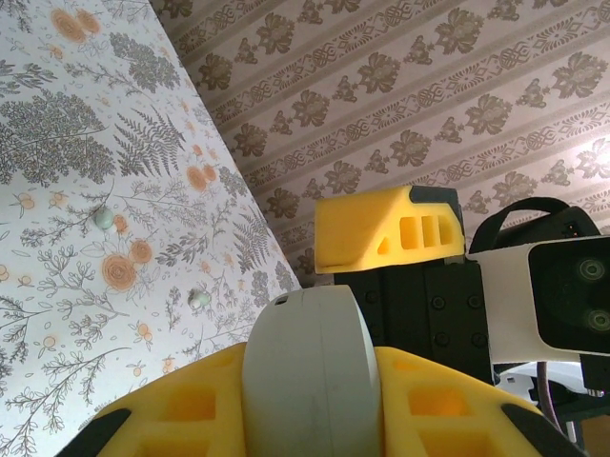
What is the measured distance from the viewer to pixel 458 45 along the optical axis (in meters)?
0.590

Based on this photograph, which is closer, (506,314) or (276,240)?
(506,314)

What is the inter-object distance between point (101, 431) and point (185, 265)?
434 millimetres

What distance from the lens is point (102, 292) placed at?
0.362 m

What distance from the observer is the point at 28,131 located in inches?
13.82

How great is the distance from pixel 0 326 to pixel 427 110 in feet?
2.065

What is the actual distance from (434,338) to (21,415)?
300 millimetres

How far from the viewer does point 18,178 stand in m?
0.328

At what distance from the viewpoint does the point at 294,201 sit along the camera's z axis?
2.474 ft

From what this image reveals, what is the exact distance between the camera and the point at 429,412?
68mm

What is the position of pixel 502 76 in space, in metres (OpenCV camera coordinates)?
(0.313, -0.245, 0.591)

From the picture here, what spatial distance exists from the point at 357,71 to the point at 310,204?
261 mm

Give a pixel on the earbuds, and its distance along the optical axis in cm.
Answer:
(104,221), 38.5 cm

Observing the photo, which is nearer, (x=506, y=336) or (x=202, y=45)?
(x=506, y=336)

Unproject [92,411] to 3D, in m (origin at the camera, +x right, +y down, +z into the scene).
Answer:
(-0.185, 0.157, 0.315)

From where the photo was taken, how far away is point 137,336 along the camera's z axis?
14.92 inches

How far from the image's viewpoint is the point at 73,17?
1.486 feet

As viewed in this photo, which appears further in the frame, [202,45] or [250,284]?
[202,45]
